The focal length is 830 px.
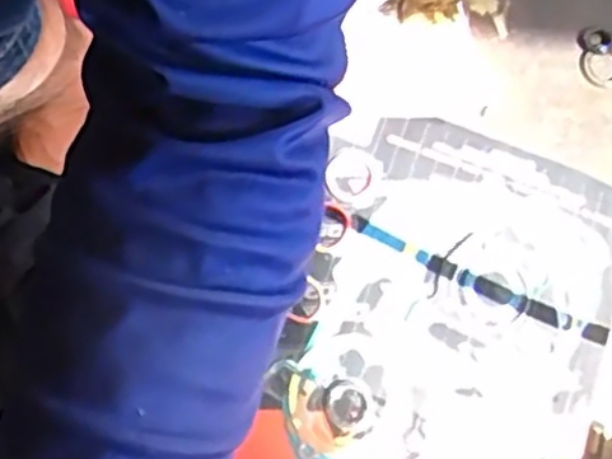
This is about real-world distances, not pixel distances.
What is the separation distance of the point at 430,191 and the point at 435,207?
1.4 cm

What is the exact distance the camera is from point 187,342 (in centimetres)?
23.8

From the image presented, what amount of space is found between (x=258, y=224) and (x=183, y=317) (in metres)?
0.034

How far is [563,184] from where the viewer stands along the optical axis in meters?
0.642

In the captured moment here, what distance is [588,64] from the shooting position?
2.579 feet

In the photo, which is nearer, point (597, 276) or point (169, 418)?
point (169, 418)

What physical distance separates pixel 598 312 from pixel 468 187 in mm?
131

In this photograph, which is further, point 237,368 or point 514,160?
point 514,160

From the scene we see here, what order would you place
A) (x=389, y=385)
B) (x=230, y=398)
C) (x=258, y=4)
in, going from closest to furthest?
(x=258, y=4), (x=230, y=398), (x=389, y=385)

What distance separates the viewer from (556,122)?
76.0 centimetres

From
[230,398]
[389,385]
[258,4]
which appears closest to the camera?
[258,4]

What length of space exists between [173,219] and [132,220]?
0.012 m

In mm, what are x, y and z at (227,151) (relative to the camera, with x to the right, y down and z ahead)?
(-23, -22, 236)

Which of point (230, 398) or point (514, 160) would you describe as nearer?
point (230, 398)

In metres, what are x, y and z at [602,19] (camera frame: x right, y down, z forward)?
(0.287, -0.204, 0.805)

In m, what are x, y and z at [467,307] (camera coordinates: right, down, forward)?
(0.117, 0.055, 0.615)

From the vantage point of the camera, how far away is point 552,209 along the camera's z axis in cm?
64.7

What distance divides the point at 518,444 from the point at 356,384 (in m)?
0.119

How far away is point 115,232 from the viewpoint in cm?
24.4

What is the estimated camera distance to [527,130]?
787 millimetres

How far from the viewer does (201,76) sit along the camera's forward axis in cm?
23.0

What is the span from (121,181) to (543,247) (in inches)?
17.61

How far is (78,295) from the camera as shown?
0.804 ft
